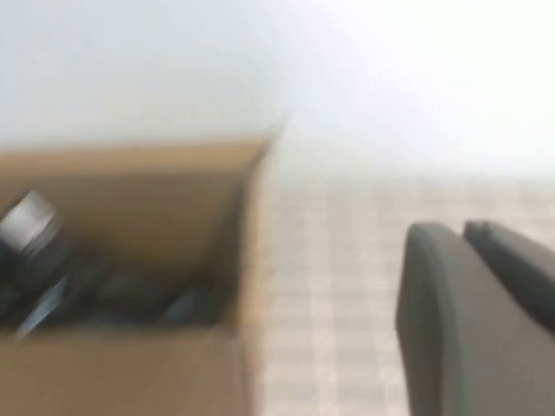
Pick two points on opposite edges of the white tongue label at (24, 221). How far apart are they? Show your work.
True size ≈ 3.9 cm
Opposite edges: (11, 208), (45, 242)
Apparent size = √((45 − 11)² + (242 − 208)²) = 48 px
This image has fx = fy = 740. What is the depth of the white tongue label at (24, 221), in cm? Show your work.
Distance = focal length × true size ÷ apparent size = 740 × 3.9 ÷ 48 = 60.1 cm
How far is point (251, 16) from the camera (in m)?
0.771
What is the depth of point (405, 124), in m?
0.798
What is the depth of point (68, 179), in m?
0.651
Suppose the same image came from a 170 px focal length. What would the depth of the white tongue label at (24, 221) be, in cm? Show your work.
Distance = focal length × true size ÷ apparent size = 170 × 3.9 ÷ 48 = 13.8 cm
